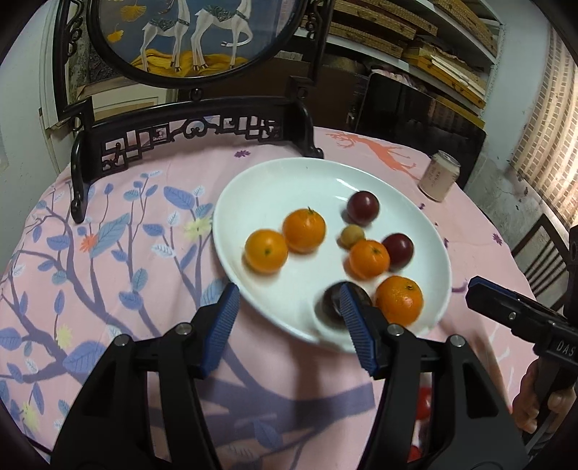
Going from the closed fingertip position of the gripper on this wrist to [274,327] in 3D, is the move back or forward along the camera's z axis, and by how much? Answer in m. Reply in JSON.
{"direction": "forward", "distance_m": 0.030}

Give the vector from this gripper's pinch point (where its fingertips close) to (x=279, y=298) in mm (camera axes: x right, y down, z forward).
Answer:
(-7, 20, 40)

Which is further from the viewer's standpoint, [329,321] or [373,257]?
[373,257]

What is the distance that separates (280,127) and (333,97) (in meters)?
0.751

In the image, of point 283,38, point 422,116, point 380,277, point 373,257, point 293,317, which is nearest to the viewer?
point 293,317

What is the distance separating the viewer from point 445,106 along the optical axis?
86.7cm

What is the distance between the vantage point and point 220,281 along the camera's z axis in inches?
6.92

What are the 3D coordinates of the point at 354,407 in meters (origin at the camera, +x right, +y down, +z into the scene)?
(0.049, 0.133, 0.121)

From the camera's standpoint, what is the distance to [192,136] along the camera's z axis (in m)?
0.288

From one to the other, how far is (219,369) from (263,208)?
0.168 m

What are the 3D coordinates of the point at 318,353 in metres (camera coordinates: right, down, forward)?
(0.023, 0.095, 0.151)

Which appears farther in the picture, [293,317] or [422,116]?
[422,116]

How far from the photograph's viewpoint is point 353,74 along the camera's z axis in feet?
2.770

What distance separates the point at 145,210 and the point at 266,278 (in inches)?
6.32

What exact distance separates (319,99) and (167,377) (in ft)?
3.650

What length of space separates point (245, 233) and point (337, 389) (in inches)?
6.30

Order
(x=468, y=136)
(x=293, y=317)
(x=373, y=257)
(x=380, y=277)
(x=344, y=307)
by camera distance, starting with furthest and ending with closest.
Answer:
1. (x=468, y=136)
2. (x=380, y=277)
3. (x=373, y=257)
4. (x=293, y=317)
5. (x=344, y=307)

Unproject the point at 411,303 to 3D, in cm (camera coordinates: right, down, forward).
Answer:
(9.9, 6.0, 15.2)

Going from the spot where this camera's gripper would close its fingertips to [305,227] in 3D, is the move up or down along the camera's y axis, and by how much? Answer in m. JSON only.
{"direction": "up", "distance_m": 0.036}

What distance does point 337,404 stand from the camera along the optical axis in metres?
0.122

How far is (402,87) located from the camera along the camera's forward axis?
810 millimetres

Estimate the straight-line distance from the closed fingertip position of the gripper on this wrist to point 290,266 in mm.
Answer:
69

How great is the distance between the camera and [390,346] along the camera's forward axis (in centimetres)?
6.8

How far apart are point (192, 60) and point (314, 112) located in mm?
871

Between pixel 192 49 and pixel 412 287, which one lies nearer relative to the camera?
pixel 412 287

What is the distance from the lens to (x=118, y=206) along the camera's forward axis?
0.211 metres

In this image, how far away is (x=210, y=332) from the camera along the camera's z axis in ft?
0.249
